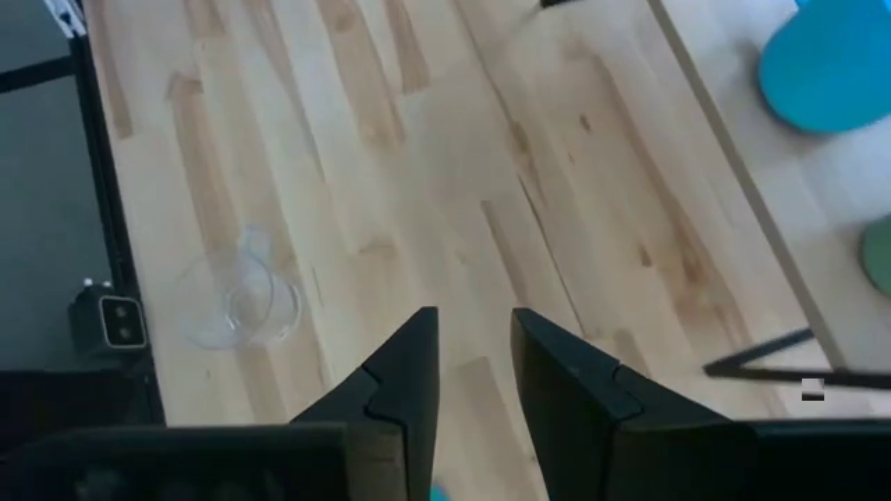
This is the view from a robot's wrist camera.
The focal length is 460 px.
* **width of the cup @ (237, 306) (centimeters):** 10
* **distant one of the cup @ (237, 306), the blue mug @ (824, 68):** cup
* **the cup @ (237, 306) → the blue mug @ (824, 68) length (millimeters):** 450
